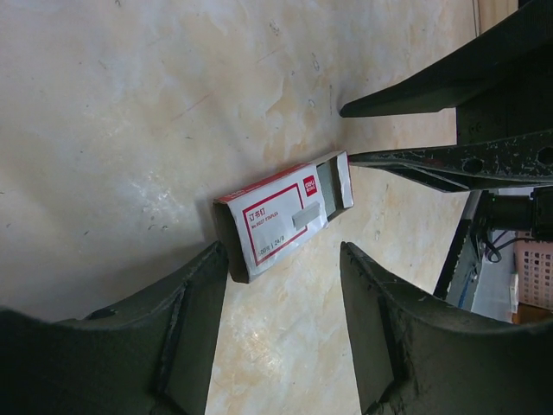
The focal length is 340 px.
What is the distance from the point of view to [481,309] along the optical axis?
615 mm

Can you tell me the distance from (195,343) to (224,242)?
5.8 cm

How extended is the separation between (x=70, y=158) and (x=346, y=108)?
163mm

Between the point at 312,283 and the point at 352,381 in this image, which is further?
the point at 352,381

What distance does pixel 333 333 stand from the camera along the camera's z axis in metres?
0.23

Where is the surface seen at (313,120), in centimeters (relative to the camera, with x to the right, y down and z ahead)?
(2.0, -5.3, 20.4)

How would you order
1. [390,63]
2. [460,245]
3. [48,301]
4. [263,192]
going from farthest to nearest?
[460,245], [390,63], [263,192], [48,301]

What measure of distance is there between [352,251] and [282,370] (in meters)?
0.10

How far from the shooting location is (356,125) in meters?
0.24

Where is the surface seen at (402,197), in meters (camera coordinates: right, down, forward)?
(0.114, -0.010, 0.316)

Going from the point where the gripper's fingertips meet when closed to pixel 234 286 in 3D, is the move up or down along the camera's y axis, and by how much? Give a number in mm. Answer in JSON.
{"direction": "down", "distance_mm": 18}

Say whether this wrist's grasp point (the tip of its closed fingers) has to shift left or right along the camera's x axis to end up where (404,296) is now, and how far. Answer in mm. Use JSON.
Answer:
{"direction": "right", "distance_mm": 31}

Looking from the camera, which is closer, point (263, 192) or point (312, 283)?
point (263, 192)

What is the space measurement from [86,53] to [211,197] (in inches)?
2.72

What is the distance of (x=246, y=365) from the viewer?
0.17 m

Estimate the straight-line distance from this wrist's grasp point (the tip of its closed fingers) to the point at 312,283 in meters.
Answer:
0.07

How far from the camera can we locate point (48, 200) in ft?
0.34

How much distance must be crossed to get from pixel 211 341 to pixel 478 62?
6.95 inches

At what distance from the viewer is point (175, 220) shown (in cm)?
13.6

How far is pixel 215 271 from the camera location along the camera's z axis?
0.423 feet

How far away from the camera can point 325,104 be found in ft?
0.70

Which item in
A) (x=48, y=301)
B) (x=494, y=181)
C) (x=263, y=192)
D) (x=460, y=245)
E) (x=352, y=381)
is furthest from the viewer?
(x=460, y=245)

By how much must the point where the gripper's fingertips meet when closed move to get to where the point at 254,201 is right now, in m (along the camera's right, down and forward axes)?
(-0.013, -0.022, 0.002)

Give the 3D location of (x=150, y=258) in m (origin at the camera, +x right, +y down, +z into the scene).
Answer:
(-0.050, 0.019, 0.128)

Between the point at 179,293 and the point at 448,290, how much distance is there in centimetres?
44.8

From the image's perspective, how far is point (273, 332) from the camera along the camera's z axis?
0.18m

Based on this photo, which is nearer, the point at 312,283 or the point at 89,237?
the point at 89,237
